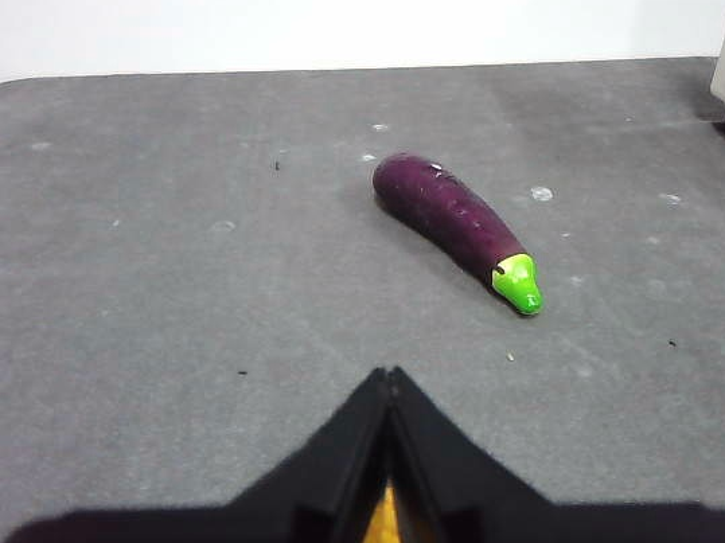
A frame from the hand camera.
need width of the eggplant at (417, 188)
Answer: 3.7 centimeters
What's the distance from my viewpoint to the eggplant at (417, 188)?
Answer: 39.3 centimeters
